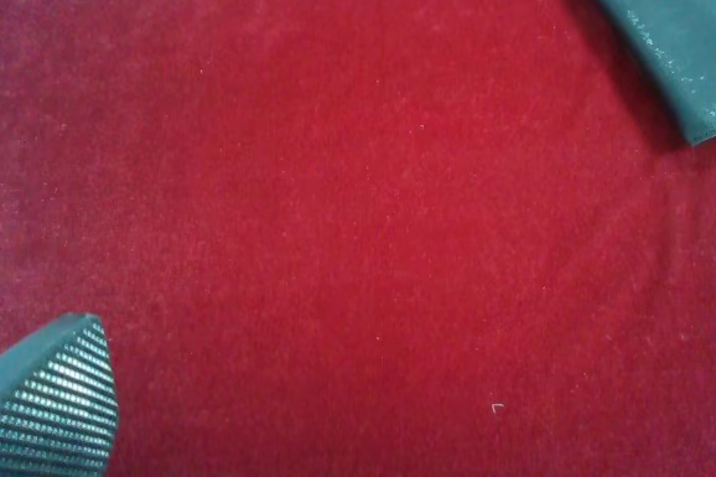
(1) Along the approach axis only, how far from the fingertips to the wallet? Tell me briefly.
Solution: I'd say 14 in.
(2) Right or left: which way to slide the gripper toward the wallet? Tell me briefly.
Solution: The answer is right.
